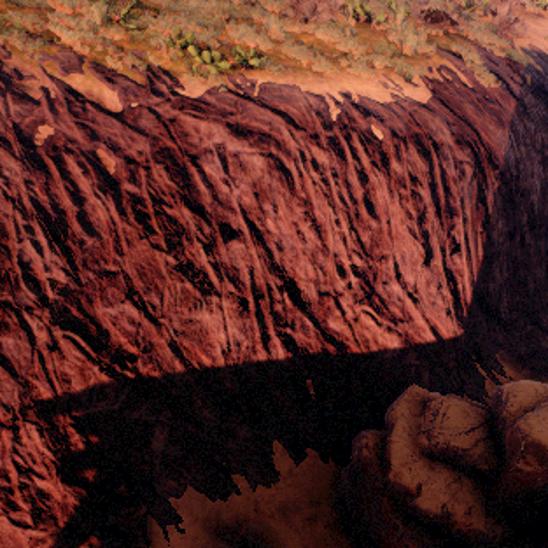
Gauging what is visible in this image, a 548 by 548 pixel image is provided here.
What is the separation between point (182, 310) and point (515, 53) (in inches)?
427

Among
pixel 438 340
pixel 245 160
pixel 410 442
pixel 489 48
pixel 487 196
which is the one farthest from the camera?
pixel 489 48

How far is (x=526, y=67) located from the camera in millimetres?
13622

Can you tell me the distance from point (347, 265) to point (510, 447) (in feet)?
13.2

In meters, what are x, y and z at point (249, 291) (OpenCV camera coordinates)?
(-0.30, 0.29, 8.22)

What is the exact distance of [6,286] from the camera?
693cm

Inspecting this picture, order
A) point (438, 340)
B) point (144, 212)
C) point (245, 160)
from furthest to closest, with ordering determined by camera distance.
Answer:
point (438, 340) > point (245, 160) > point (144, 212)

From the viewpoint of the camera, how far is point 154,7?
11554mm

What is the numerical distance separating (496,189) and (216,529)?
8.14m

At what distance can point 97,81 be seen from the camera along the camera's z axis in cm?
889

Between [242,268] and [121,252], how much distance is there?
1621 mm

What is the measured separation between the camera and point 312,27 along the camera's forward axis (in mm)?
11952

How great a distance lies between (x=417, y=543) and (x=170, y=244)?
4.95 m

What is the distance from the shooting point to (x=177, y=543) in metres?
6.48

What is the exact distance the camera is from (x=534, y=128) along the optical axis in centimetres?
1231

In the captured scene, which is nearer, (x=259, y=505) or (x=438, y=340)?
(x=259, y=505)

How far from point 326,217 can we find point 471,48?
7132 millimetres

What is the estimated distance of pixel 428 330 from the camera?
9336 millimetres

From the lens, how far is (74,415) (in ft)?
22.6

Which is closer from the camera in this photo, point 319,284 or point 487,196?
point 319,284

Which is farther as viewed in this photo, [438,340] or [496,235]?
[496,235]

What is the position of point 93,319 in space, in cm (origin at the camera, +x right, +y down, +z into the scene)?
(-219, 62, 732)

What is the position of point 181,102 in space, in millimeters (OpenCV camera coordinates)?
(-1289, -2464, 8879)
